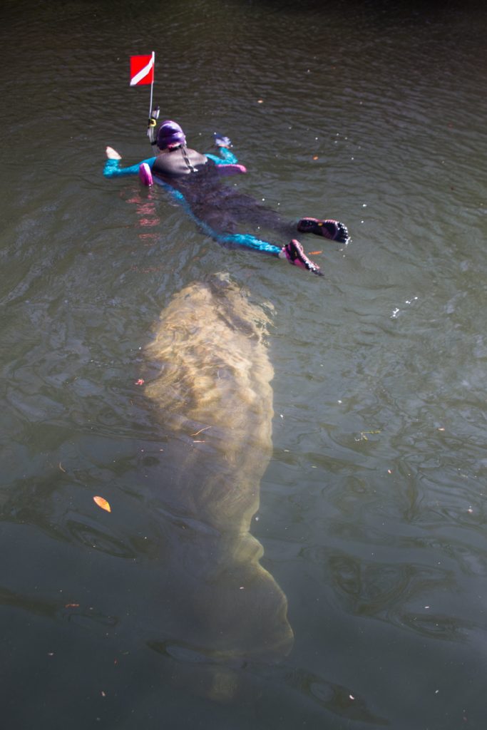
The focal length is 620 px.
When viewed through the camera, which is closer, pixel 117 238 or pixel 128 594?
pixel 128 594

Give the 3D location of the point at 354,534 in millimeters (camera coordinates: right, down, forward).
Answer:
(631, 961, 3500)

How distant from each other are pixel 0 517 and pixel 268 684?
179 centimetres

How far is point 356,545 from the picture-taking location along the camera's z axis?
343cm

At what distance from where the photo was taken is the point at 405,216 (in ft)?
22.5

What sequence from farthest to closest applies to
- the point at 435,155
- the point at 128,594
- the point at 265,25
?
the point at 265,25 → the point at 435,155 → the point at 128,594

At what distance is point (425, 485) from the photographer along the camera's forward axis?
383 cm

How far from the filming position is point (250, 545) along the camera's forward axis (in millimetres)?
3406

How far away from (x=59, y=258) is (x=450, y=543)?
4.57m

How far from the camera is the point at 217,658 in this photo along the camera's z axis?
284 cm

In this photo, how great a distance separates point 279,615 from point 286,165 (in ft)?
20.5

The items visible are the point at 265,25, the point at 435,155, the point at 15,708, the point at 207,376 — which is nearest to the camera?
the point at 15,708

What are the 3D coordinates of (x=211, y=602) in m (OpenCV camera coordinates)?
(-0.16, 1.18, 3.08)

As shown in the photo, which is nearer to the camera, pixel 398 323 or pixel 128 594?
pixel 128 594

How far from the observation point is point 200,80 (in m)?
10.8

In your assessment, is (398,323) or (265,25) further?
(265,25)

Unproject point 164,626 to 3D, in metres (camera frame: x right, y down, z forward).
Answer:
(-0.38, 1.26, 2.97)

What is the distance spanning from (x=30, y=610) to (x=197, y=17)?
1517 centimetres

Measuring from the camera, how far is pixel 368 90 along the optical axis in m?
10.5

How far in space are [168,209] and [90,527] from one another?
4550mm

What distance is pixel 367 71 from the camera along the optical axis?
11.4m

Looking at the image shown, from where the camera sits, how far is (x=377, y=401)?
178 inches

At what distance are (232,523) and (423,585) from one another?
3.55ft
